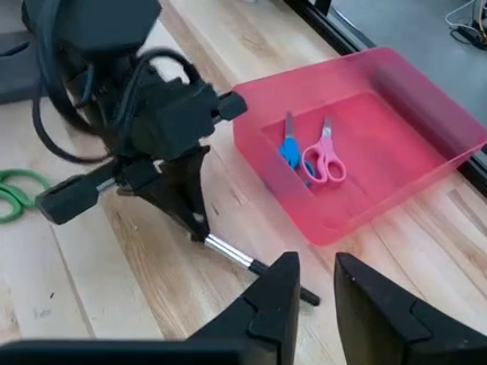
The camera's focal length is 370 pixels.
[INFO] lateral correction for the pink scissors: Right
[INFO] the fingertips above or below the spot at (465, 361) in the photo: Above
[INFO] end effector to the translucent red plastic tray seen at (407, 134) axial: 40.3 cm
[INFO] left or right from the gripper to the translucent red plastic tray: Right
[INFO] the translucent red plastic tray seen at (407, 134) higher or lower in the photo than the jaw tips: Higher
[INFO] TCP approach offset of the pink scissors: 32.9 cm
